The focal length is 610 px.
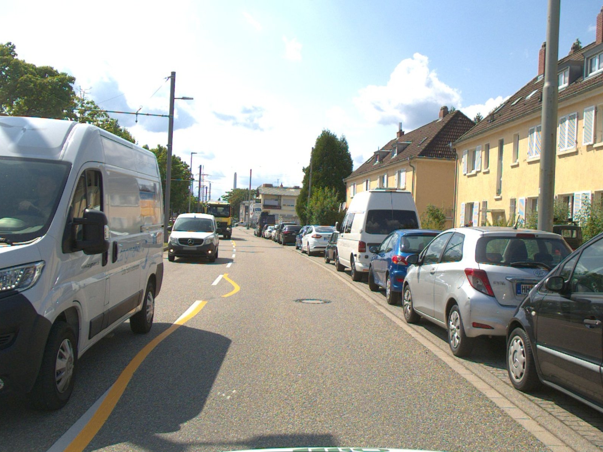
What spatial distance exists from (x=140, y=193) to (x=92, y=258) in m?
2.02

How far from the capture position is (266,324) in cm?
922

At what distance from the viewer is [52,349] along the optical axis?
16.0 feet

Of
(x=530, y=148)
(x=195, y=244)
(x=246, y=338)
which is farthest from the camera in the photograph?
(x=530, y=148)

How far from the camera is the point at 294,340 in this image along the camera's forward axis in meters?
7.84

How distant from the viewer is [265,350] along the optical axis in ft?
23.9

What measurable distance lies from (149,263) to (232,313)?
2.54 m

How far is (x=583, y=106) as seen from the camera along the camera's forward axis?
22.6 m

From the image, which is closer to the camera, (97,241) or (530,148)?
(97,241)

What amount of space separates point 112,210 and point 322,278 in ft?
37.1

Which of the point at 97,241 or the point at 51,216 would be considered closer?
the point at 97,241

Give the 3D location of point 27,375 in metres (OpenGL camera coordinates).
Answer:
(-2.11, -1.10, -4.72)

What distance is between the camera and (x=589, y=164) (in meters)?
22.0

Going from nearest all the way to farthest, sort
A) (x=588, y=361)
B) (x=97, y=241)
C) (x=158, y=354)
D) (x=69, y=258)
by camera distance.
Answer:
(x=588, y=361)
(x=69, y=258)
(x=97, y=241)
(x=158, y=354)

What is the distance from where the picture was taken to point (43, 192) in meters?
8.11

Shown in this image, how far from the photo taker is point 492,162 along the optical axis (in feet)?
102

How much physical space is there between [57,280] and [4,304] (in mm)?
488

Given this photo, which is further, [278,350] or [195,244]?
[195,244]

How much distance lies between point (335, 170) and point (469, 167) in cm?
4500

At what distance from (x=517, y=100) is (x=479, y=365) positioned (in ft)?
92.3

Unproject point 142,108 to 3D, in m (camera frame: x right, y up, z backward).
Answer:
(-9.78, 6.92, -37.55)

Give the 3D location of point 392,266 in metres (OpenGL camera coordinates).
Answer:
(1.76, -0.74, -11.68)

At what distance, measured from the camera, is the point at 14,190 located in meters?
6.58
